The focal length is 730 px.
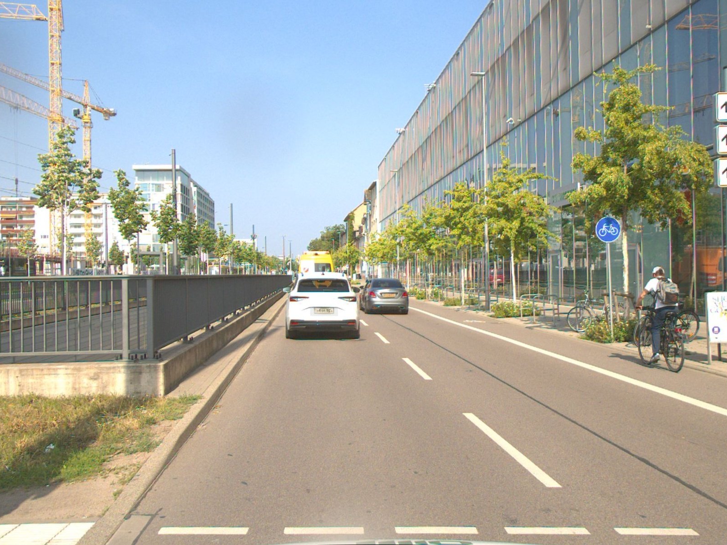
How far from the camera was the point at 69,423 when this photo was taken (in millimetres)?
7555

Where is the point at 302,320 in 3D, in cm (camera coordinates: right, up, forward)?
(-141, -106, 1705)

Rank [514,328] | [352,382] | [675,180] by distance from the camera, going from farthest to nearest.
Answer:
[514,328] > [675,180] > [352,382]

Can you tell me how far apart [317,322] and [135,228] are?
22.4 m

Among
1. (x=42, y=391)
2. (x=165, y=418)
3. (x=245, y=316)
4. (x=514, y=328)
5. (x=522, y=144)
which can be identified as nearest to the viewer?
(x=165, y=418)

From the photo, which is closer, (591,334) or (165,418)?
(165,418)

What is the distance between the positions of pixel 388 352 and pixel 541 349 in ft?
12.4

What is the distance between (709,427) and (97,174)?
2418 cm

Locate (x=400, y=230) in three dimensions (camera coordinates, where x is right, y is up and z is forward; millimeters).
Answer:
(2950, 3232, 58509)

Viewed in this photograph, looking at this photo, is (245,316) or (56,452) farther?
(245,316)

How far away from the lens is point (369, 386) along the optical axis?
11137 millimetres

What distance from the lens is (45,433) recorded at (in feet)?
22.6

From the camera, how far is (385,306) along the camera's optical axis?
95.2 ft

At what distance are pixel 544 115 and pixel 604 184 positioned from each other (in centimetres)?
1905

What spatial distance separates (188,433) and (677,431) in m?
5.16

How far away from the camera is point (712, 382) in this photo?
11.9 m

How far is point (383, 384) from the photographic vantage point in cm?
1135

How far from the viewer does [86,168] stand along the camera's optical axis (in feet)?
88.6

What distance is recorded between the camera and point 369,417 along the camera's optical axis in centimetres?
862

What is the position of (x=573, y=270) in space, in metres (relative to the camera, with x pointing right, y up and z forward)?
(9.14, 0.11, 31.86)

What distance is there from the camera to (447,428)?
801 centimetres

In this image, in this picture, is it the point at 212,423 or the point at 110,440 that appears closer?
the point at 110,440

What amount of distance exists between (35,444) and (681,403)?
7884mm
